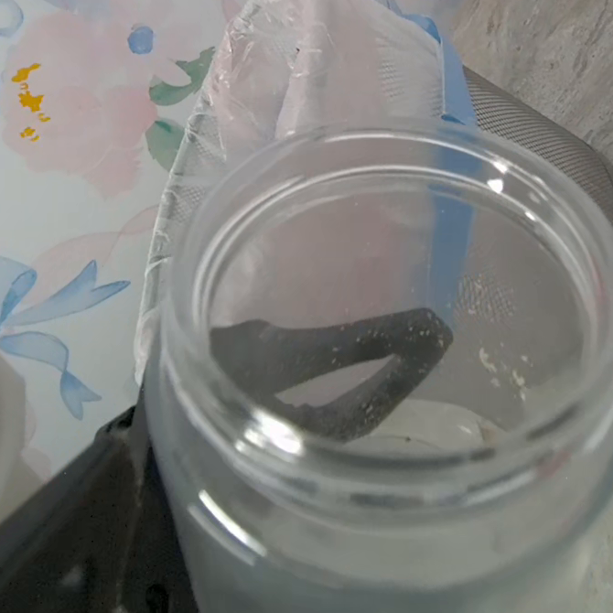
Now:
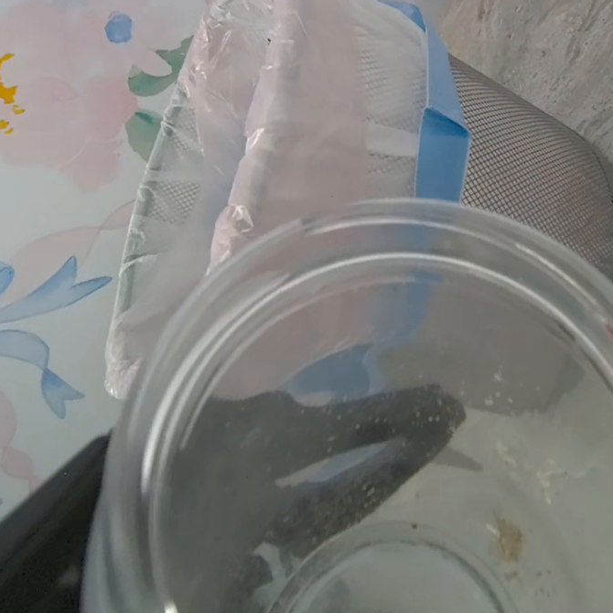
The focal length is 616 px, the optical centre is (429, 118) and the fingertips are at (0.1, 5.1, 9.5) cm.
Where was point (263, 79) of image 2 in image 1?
[293, 86]
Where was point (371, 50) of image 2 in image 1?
[392, 60]
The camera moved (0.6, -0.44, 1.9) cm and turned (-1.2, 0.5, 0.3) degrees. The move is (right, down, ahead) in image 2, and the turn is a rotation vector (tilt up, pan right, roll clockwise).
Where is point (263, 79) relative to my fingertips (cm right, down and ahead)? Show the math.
Same point in image 1: (293, 86)
Lens distortion: small
Corrected for the turn = (293, 86) rotated by (1.2, -0.5, -0.3) degrees = (287, 74)
Parallax in x = 287 - 263 = 24 px
Pixels from centre = 287 - 429 = -142 px
Depth = (focal length · move right - pixels from centre · move ahead) / parallax = (616 · 0.6 - (-142) · 1.9) / 24 = (369.6 - (-269.8)) / 24 = 639.4 / 24 = 26.6 cm
Right of the camera = (x - centre x) · depth / focal length = (263 - 429) · 26.6 / 616 = -7.2 cm
Down from the camera = (y - centre y) · depth / focal length = (79 - 118) · 26.6 / 616 = -1.7 cm
Offset = (right, down, depth) - fingertips = (-7.2, -1.7, 26.6) - (0.1, 5.1, 9.5) = (-7.3, -6.8, 17.1) cm
Is that point where the fingertips would close? no
